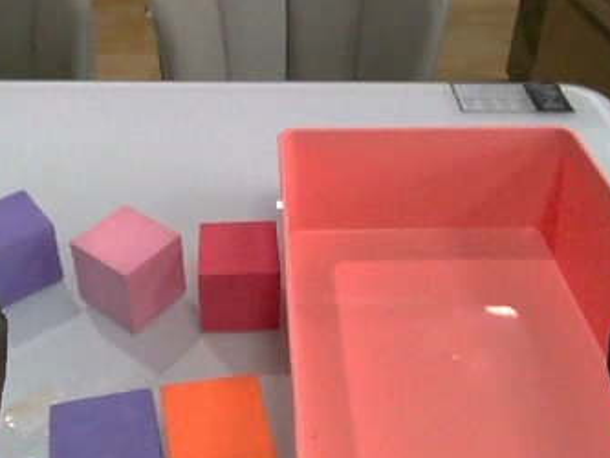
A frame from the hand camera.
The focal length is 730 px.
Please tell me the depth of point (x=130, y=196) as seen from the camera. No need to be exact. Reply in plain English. Close to 705 millimeters.
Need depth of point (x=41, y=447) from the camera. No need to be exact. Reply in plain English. Depth: 483 millimeters.
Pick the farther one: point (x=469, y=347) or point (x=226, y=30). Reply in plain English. Looks like point (x=226, y=30).
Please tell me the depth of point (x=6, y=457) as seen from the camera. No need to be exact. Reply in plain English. It's 476 millimeters away.
